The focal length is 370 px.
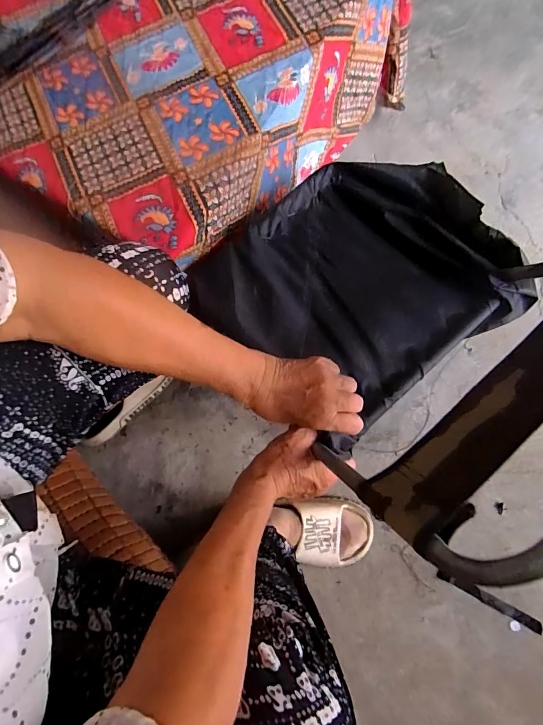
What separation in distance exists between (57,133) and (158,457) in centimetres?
52.8

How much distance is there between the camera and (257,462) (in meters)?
0.373

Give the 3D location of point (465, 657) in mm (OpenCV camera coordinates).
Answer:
(300, 455, 567)

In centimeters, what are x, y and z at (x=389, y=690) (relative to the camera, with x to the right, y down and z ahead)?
(17.8, 49.5, 55.4)

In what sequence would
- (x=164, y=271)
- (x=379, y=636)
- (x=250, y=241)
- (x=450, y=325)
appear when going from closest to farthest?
1. (x=164, y=271)
2. (x=450, y=325)
3. (x=250, y=241)
4. (x=379, y=636)

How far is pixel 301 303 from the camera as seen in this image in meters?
0.475

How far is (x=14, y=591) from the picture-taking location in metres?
0.228

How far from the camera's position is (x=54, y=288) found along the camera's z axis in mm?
254

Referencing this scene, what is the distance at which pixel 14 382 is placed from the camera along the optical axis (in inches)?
12.71

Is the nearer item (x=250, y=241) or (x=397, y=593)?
(x=250, y=241)

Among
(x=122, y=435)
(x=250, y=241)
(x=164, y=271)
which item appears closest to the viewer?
(x=164, y=271)

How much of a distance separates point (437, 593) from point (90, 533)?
1.756 ft

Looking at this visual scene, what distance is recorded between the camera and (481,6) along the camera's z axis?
3.000 ft

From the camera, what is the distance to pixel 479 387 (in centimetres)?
31.2

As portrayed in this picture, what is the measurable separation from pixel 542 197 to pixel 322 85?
547 millimetres

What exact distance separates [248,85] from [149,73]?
0.464 feet

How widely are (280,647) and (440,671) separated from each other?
461mm

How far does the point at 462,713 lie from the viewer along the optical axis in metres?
0.541

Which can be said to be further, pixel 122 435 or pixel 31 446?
pixel 122 435

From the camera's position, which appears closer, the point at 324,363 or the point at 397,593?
the point at 324,363

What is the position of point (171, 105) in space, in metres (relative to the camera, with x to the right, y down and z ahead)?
(-0.132, -0.339, 0.494)

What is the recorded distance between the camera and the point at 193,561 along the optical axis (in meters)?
0.291

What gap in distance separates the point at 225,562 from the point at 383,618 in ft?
1.495
